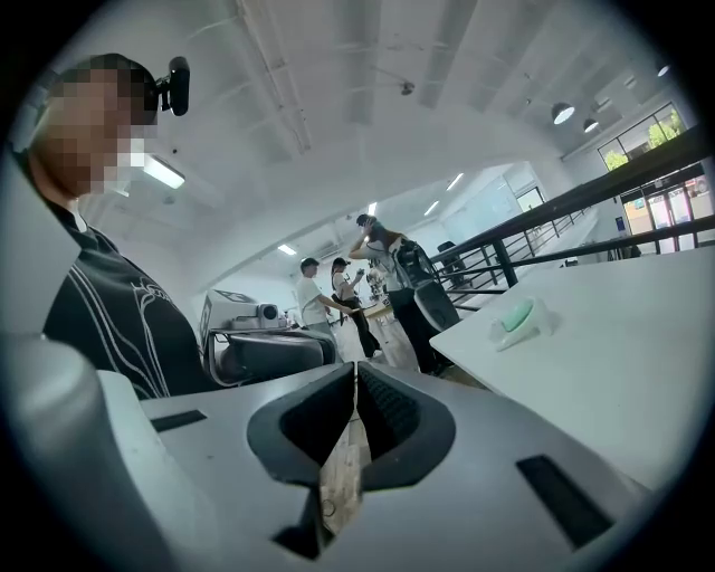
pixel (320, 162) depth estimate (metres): 2.40
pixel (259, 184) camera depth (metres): 2.35
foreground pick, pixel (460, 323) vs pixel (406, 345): pixel (460, 323)
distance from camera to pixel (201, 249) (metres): 2.41
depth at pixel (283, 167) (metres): 2.34
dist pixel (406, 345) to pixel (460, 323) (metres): 2.05
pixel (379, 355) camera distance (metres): 2.44
